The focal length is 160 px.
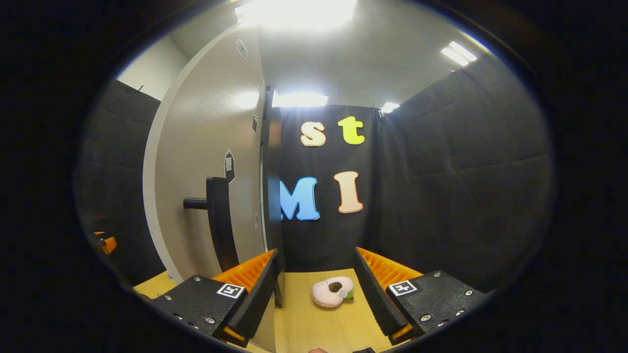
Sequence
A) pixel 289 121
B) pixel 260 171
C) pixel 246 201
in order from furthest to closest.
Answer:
pixel 289 121, pixel 260 171, pixel 246 201

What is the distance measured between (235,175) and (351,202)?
786 mm

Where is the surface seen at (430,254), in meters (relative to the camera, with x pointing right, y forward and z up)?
(0.547, 0.515, -0.402)

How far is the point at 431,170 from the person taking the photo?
60.0 centimetres

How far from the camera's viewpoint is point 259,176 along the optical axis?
396 mm

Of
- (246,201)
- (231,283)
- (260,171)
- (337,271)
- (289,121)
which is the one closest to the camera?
(231,283)

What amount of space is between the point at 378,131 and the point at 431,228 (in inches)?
31.73

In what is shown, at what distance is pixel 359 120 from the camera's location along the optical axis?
1050 mm

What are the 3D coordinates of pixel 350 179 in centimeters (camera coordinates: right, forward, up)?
(22.1, 95.6, 0.6)

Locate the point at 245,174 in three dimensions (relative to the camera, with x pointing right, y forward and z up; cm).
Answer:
(-14.0, 29.5, 1.3)

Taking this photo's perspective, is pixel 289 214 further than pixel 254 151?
Yes

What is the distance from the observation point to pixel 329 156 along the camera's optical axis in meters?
0.984

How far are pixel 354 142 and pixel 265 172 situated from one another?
2.561 ft

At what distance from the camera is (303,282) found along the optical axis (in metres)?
0.686

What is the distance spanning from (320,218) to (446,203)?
694mm

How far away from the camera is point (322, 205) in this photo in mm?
921

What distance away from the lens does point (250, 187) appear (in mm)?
327

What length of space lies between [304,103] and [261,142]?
85.9cm

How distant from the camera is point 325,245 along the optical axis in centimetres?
88.0

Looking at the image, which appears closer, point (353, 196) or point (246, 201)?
point (246, 201)

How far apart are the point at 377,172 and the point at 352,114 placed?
1.704 ft

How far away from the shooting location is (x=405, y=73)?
79.5 cm
